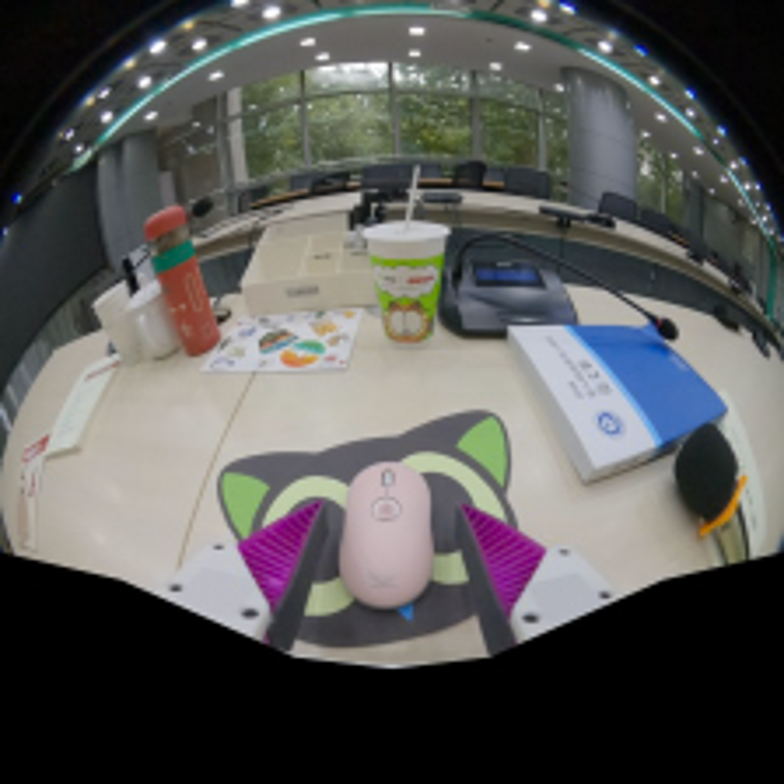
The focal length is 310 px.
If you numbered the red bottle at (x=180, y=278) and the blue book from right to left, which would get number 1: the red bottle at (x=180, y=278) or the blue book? the blue book
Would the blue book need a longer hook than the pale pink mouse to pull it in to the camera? yes
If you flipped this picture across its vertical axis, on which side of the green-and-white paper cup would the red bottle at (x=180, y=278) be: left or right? right
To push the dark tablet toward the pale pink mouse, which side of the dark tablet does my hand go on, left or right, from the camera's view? right
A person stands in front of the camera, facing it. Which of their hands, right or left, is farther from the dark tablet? right
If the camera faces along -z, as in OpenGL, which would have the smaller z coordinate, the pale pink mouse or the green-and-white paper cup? the green-and-white paper cup
